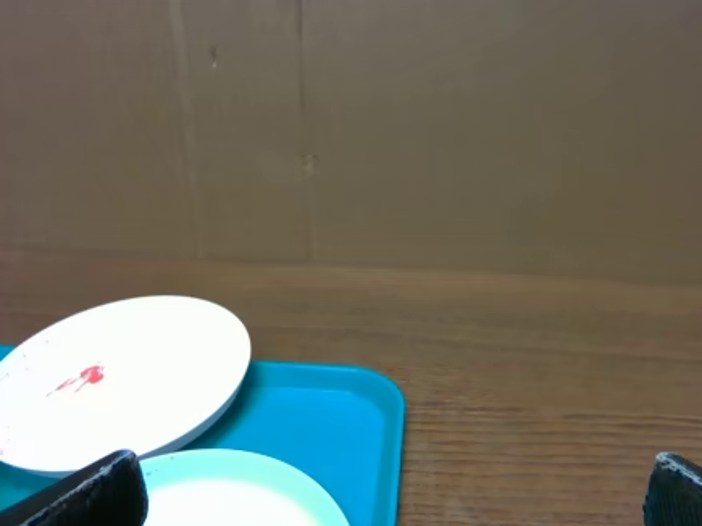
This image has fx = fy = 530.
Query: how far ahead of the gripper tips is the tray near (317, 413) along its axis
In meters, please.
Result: It's 0.241 m.
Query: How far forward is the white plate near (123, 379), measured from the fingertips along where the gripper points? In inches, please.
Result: 10.5 in from the fingertips.
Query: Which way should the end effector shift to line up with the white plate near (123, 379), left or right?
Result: left
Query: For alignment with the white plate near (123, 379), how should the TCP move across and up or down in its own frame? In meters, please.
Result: You'd move 0.211 m left and 0.162 m down.
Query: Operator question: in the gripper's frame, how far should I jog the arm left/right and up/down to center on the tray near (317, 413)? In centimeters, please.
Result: Shift 5.7 cm left and 17.4 cm down.
